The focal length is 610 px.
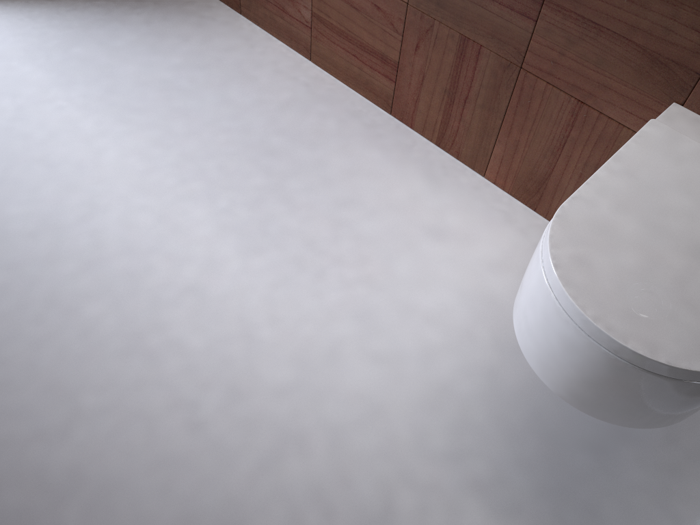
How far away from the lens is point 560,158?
132cm

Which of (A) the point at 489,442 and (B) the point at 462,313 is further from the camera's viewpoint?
(B) the point at 462,313

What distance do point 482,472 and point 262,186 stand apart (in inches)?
31.5

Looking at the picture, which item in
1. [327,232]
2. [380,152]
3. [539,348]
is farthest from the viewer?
[380,152]

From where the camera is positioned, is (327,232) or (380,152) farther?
(380,152)

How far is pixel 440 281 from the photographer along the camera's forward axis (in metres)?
1.31

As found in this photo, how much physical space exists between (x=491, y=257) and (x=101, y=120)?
3.38 feet

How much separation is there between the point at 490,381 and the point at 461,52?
0.72m

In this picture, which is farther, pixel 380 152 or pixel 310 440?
pixel 380 152

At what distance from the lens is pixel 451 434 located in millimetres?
1097

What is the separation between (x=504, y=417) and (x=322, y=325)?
0.39 meters

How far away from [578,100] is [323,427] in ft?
2.65

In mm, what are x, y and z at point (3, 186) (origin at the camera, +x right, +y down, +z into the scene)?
(-790, -172, 1384)

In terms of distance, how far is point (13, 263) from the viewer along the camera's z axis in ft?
4.12

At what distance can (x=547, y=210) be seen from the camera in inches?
56.0

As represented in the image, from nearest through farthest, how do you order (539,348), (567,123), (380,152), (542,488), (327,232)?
(539,348), (542,488), (567,123), (327,232), (380,152)

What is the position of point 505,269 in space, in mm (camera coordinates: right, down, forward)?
(344, 16, 1340)

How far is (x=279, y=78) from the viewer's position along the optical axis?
5.59 ft

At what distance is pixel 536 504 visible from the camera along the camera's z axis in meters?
1.03

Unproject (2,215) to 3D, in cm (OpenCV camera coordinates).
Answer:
(-76, -10, 133)

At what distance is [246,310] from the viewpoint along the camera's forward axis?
4.02 ft

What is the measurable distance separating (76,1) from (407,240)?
1.33 metres

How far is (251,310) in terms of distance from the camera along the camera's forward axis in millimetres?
1228
